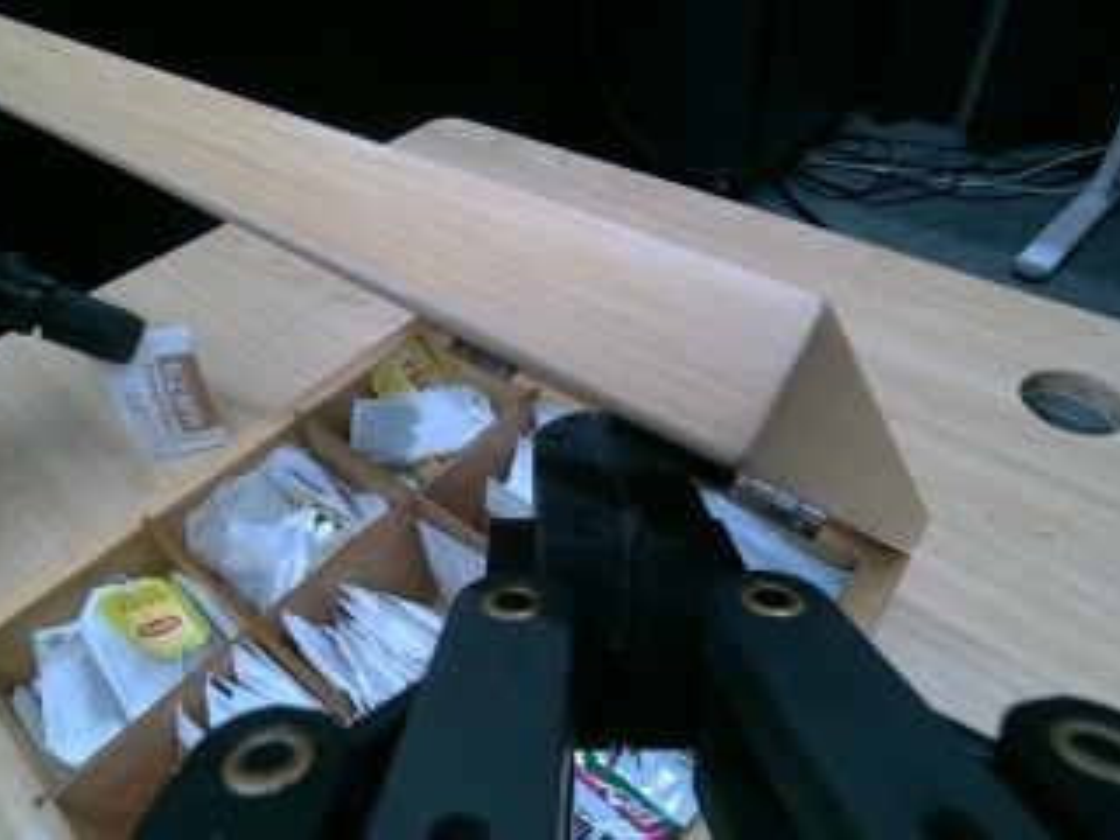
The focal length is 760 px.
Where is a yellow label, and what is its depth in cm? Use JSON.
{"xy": [152, 614], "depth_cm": 25.9}
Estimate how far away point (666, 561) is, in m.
0.077
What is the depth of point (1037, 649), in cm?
29.3
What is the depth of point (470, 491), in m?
0.288
